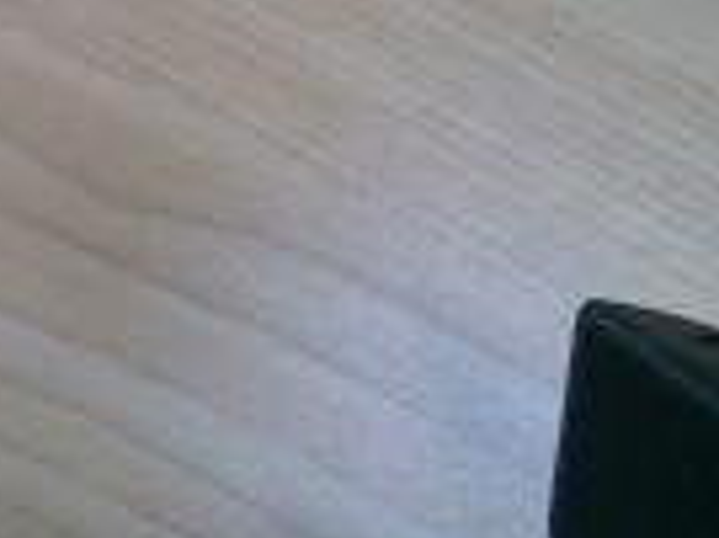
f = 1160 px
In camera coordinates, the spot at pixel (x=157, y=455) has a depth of 12.9 centimetres.
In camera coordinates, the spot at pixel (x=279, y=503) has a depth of 12.9 centimetres.
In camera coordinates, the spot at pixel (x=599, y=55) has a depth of 16.6 centimetres.
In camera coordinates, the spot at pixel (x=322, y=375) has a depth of 13.7 centimetres.
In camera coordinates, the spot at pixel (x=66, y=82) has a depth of 14.9 centimetres.
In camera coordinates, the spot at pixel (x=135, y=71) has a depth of 15.2 centimetres.
